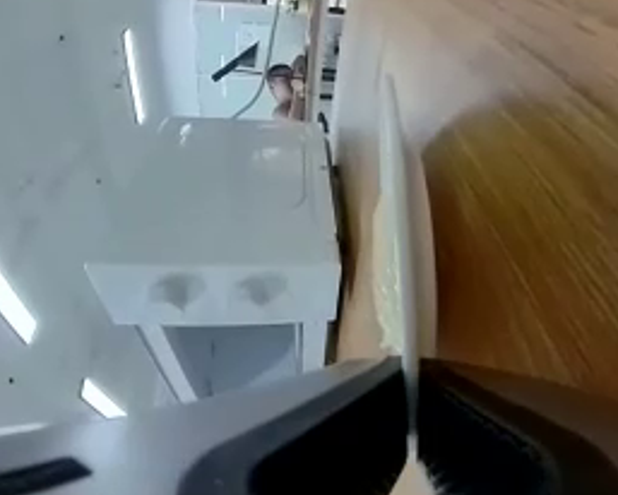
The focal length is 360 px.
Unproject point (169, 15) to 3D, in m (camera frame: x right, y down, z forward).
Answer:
(-2.088, -3.051, 4.500)

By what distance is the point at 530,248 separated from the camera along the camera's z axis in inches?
3.68

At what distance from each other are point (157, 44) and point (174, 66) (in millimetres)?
393

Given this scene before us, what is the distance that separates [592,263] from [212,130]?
521 mm

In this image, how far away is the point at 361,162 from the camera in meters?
0.34

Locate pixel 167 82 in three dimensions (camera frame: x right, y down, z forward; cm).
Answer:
(-222.4, -235.9, 521.6)

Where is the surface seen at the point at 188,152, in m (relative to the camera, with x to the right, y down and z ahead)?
(-0.158, -0.118, 0.471)

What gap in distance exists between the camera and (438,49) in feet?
0.49

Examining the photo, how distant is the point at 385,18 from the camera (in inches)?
9.60

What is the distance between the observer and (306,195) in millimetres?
418

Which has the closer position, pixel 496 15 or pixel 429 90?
pixel 496 15

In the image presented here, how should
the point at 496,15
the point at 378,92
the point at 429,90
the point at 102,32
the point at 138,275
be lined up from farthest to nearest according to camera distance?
the point at 102,32, the point at 138,275, the point at 378,92, the point at 429,90, the point at 496,15

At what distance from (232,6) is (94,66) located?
6.568ft

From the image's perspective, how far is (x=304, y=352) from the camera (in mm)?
541

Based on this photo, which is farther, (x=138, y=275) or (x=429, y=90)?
(x=138, y=275)

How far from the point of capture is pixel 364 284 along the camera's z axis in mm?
336

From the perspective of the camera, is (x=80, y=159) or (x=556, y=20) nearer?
(x=556, y=20)

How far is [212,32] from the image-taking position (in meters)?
4.74

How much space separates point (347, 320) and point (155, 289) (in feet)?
0.69

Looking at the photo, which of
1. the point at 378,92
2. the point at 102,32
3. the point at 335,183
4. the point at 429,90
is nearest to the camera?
the point at 429,90

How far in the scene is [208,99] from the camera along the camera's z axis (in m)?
5.47

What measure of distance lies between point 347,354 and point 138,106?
16.126 feet

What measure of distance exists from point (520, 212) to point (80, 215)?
18.404 ft
